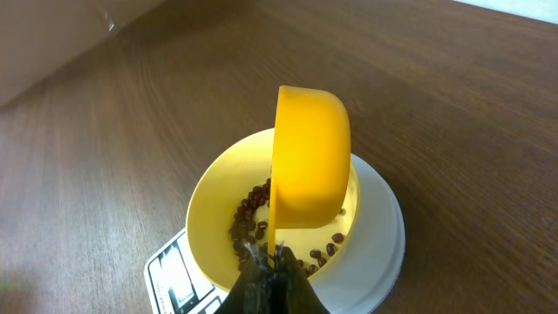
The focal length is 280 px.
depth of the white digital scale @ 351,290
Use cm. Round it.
It's about 18 cm away.

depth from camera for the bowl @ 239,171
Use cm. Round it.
Its depth is about 23 cm.

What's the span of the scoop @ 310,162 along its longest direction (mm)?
Estimated 56 mm.

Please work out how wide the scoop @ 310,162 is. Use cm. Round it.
About 3 cm.

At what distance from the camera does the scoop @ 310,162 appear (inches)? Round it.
I'd say 4 in.

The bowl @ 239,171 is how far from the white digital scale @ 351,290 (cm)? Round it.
It comes to 12 cm.

